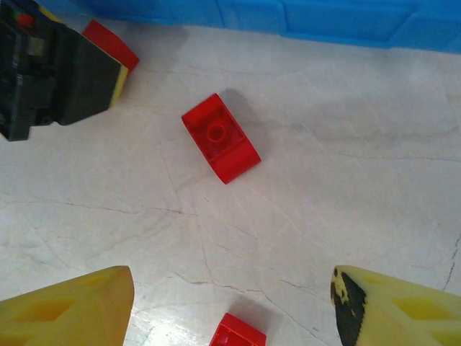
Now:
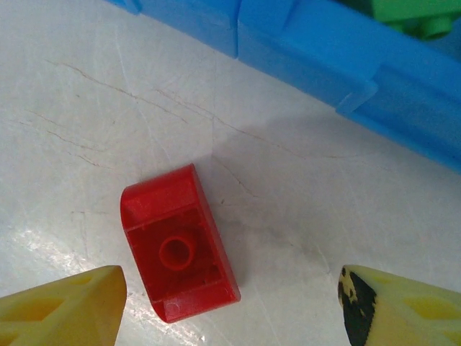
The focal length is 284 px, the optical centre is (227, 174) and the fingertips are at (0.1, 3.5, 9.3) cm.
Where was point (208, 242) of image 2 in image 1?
[232, 122]
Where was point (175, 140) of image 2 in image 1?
[204, 89]
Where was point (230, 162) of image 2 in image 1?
[237, 90]
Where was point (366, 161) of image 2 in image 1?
[316, 67]
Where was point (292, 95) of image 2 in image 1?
[260, 39]
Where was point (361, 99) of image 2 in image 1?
[282, 17]
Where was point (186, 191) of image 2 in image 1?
[214, 99]
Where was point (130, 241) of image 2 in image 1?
[190, 132]
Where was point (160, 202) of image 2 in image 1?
[201, 110]
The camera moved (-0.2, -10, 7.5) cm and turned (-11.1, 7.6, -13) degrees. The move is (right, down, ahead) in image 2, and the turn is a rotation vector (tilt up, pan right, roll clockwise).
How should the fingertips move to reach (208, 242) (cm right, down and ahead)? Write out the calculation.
In image 1: (232, 122)
Lens distortion: small
With the camera's turn undone = (232, 122) rotated by (11.1, -7.6, 13) degrees = (212, 61)
Parallax in y = 61 - 242 = -181 px
Pixels from centre = 61 - 174 = -113 px
Depth = (focal length · move down - pixels from centre · move ahead) / parallax = (284 · (-10) - (-113) · 7.5) / (-181) = (-2840 - (-847.5)) / (-181) = -1992.5 / (-181) = 11.0 cm
Right of the camera = (x - centre x) · depth / focal length = (208 - 227) · 11.0 / 284 = -0.7 cm
Down from the camera = (y - centre y) · depth / focal length = (242 - 174) · 11.0 / 284 = 2.6 cm
Offset = (right, down, depth) - fingertips = (-0.7, 2.6, 11.0) - (0.1, 3.5, 9.3) = (-0.8, -0.9, 1.7) cm
Between the fingers? no
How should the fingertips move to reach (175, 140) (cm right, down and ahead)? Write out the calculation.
In image 1: (204, 89)
Lens distortion: small
With the camera's turn undone = (204, 89) rotated by (11.1, -7.6, 13) degrees = (191, 15)
Parallax in y = 15 - 140 = -125 px
Pixels from centre = 15 - 174 = -159 px
Depth = (focal length · move down - pixels from centre · move ahead) / parallax = (284 · (-10) - (-159) · 7.5) / (-125) = (-2840 - (-1192.5)) / (-125) = -1647.5 / (-125) = 13.2 cm
Right of the camera = (x - centre x) · depth / focal length = (175 - 227) · 13.2 / 284 = -2.4 cm
Down from the camera = (y - centre y) · depth / focal length = (140 - 174) · 13.2 / 284 = -1.6 cm
Offset = (right, down, depth) - fingertips = (-2.4, -1.6, 13.2) - (0.1, 3.5, 9.3) = (-2.5, -5.1, 3.9) cm
Between the fingers? no
